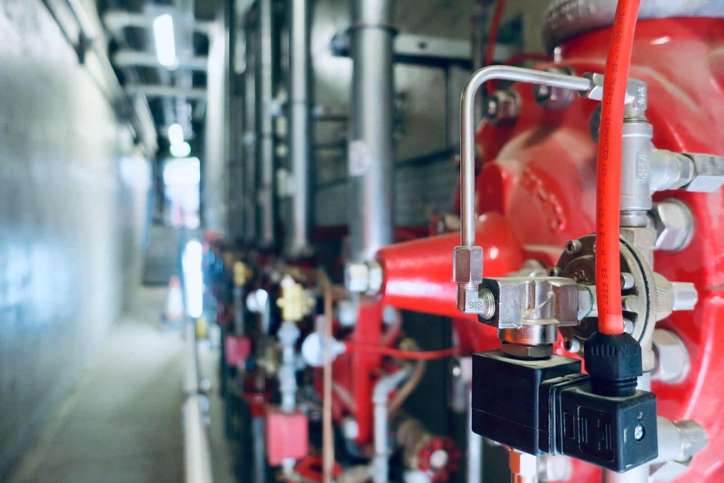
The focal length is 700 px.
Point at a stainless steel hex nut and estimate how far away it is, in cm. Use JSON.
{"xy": [669, 357], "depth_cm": 38.9}
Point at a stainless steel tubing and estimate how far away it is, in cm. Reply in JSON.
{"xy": [470, 129], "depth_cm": 34.9}
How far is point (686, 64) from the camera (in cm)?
42.4
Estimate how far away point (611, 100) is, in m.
0.33
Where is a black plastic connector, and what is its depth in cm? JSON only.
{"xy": [560, 411], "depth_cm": 32.5}
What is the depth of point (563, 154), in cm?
45.0
